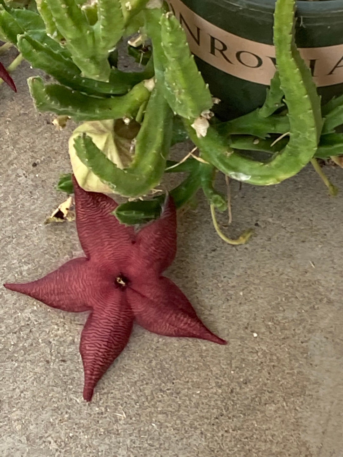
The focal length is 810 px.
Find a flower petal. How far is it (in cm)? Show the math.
Location: (104, 338)
Edges: (84, 397), (121, 290)
Size in pixels = √((121 − 84)² + (397 − 290)²) = 113 px
Real size ≈ 7.2 cm
Depth = focal length × real size / size in pixels = 810 × 7.2 / 113 = 51.6 cm
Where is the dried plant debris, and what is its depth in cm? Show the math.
Location: (63, 212)
Edges: (44, 223), (73, 204)
Size in pixels = √((73 − 44)² + (223 − 204)²) = 35 px
Real size ≈ 2.4 cm
Depth = focal length × real size / size in pixels = 810 × 2.4 / 35 = 55.5 cm
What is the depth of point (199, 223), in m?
0.557
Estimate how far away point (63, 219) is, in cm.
56.3
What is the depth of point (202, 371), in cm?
52.8
